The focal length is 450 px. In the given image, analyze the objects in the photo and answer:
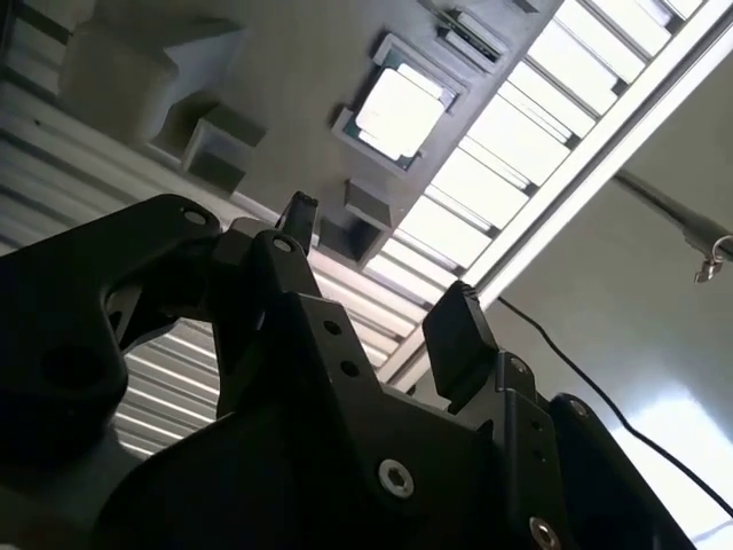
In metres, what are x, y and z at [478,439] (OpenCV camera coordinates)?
(0.022, 0.032, 0.087)

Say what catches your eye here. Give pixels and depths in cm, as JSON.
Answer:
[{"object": "cpu", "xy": [399, 114], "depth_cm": 26.6}, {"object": "tray", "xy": [298, 45], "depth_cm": 25.9}]

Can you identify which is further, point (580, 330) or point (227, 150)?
point (580, 330)

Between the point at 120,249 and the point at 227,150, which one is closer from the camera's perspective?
the point at 120,249

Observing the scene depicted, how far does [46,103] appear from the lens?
0.279 metres

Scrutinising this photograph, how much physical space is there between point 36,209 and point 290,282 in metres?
0.313

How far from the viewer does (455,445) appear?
0.269 feet

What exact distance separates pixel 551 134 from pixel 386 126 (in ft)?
0.370

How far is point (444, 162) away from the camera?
11.71 inches

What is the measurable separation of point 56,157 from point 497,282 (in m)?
0.324

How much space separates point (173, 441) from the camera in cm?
45.0

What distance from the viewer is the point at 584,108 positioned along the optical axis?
287 millimetres

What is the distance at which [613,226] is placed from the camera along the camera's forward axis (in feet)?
2.800

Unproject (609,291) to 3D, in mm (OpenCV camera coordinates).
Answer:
(522, 37, 964)

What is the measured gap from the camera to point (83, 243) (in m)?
0.080

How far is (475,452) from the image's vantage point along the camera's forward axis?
0.084m

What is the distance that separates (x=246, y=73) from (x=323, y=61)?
1.82 inches

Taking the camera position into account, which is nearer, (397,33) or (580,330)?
(397,33)
